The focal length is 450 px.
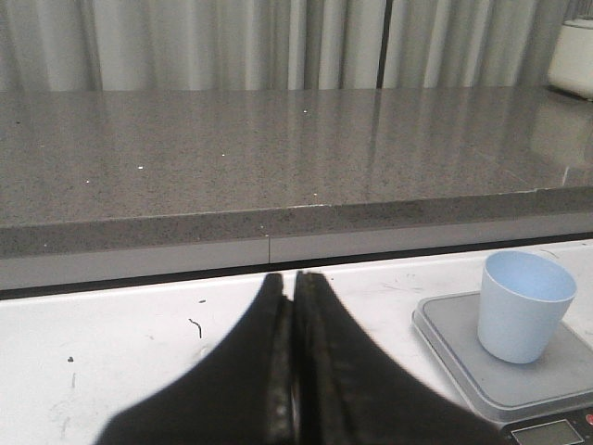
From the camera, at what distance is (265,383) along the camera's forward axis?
6.9 centimetres

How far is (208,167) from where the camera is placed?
0.672 m

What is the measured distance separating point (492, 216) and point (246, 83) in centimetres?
71.5

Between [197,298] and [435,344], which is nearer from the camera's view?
[435,344]

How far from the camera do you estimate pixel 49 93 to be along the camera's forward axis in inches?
40.80

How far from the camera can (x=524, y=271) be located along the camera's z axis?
1.405 feet

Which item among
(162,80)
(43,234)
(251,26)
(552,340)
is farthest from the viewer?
(162,80)

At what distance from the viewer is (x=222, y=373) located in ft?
0.239

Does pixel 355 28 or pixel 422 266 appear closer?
pixel 422 266

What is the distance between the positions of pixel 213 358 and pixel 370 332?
17.77 inches

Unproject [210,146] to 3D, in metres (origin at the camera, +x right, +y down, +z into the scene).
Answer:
(-0.144, -0.093, 0.759)

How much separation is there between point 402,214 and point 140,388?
0.371 metres

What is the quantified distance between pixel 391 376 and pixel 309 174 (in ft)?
1.933

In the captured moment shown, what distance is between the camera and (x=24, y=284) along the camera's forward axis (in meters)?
0.539

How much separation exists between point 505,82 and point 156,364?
3.967 feet

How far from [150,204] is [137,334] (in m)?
0.155

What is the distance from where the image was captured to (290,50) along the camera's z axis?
3.696ft

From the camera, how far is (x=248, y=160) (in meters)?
0.704

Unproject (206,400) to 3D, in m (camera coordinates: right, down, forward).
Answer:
(-0.013, 0.028, 0.064)

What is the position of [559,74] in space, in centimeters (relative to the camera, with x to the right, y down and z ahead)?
(67.6, -32.8, 118.2)

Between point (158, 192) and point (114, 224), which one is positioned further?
point (158, 192)

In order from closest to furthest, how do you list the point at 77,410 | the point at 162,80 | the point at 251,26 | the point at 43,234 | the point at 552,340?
1. the point at 77,410
2. the point at 552,340
3. the point at 43,234
4. the point at 251,26
5. the point at 162,80

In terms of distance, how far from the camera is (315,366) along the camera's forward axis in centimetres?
8.0
